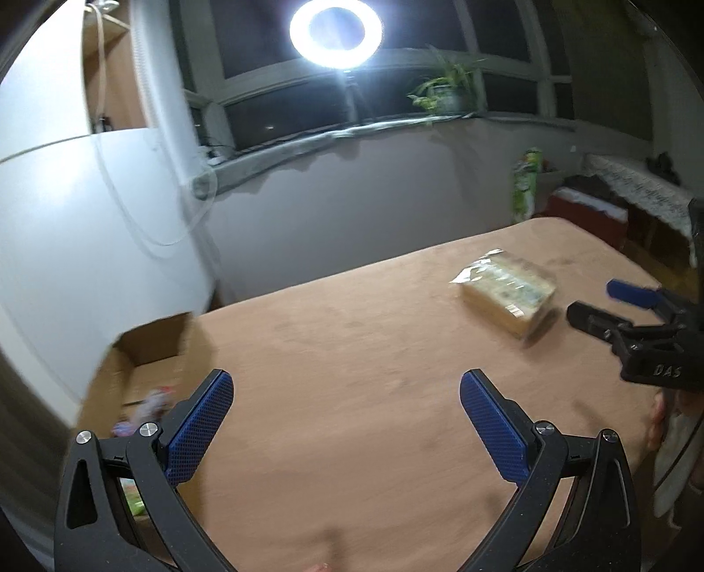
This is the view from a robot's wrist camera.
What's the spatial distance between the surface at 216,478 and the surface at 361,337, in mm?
213 millimetres
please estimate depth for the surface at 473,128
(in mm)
702 millimetres
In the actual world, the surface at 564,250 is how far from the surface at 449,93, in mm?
624 millimetres
